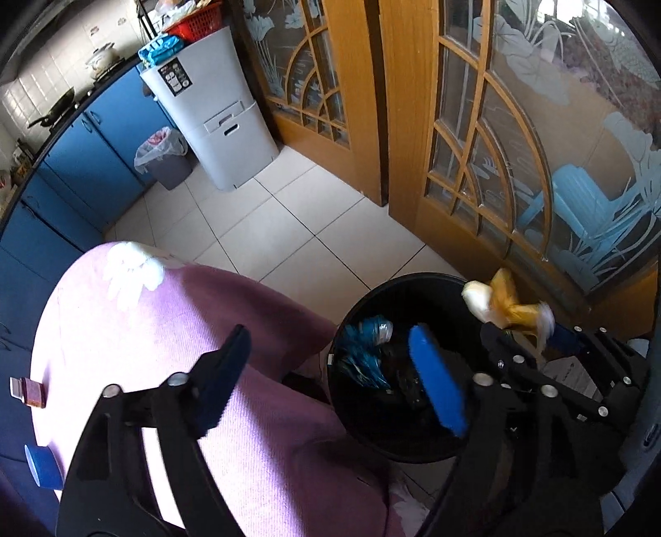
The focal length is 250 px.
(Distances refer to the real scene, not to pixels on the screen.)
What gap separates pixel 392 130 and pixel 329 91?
0.781 feet

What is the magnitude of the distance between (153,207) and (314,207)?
100.3 cm

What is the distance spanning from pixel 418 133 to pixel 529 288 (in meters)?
0.458

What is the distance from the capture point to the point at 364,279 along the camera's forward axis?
78.8 cm

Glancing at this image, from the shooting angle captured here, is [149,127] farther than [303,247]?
Yes

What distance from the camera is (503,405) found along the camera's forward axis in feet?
0.185

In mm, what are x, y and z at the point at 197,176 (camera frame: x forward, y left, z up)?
(1210, 729, 496)

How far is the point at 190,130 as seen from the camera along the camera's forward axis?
77.6cm

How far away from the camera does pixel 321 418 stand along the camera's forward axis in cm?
18.6

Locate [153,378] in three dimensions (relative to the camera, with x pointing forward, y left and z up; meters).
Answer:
(0.139, 0.128, -0.082)

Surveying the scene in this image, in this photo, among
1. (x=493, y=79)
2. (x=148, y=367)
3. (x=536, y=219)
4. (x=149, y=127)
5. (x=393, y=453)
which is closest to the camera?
(x=148, y=367)

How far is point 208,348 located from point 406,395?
40.1 centimetres

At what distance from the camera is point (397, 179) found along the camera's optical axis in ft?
2.247

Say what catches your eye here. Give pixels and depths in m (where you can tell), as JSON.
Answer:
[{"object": "yellow wrapper", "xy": [504, 302], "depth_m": 0.148}, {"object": "black round bin", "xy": [413, 430]}, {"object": "blue tape roll", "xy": [41, 467]}, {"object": "small brown block", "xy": [29, 393]}, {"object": "blue crumpled wrapper", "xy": [364, 351]}, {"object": "grey lined bin", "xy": [165, 157], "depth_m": 1.044}]

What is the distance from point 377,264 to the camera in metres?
0.802

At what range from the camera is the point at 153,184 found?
128.0cm

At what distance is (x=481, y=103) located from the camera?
1.024 feet

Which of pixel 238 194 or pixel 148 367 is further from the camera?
pixel 238 194
